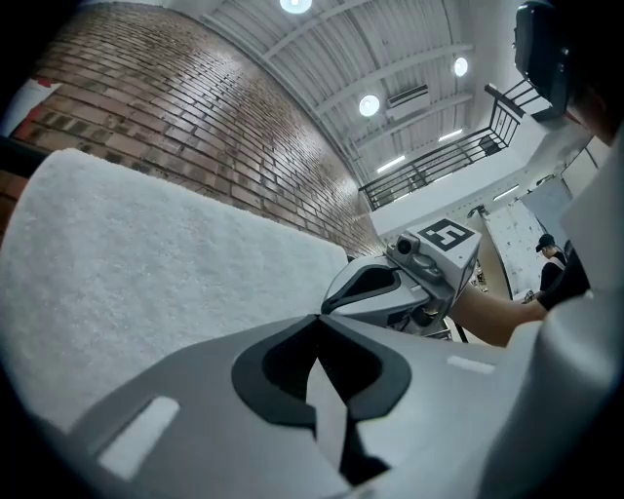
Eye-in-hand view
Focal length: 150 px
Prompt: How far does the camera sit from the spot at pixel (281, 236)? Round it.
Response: 0.17 m

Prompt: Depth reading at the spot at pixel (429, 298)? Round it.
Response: 0.12 m

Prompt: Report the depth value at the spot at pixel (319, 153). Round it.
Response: 1.58 m

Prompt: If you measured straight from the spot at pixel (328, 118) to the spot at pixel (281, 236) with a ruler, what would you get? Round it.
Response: 4.40 m

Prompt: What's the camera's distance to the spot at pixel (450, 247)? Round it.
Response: 0.12 m

